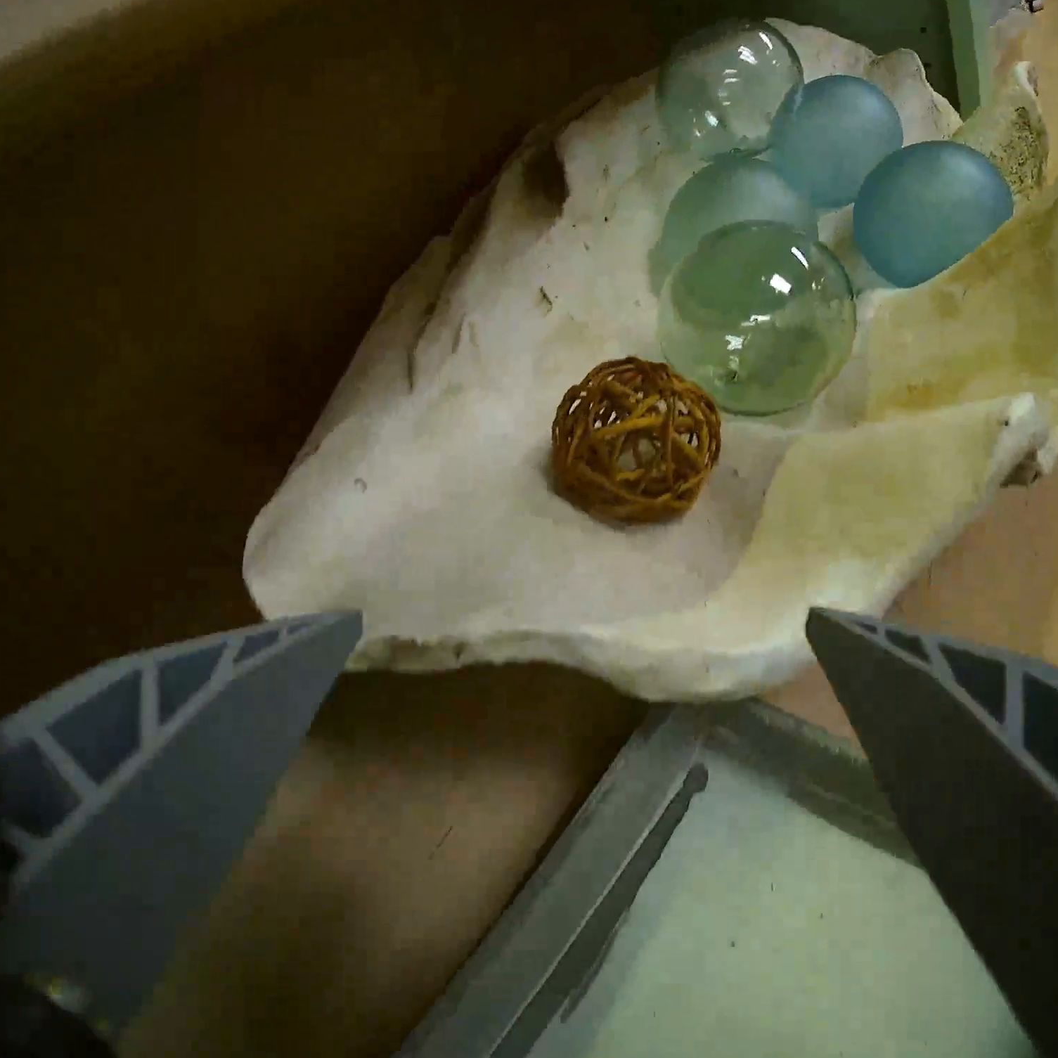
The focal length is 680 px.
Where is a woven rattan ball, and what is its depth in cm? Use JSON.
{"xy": [633, 429], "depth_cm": 28.8}
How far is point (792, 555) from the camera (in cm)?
25.2
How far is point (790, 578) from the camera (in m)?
0.24
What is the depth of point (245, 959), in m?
0.30
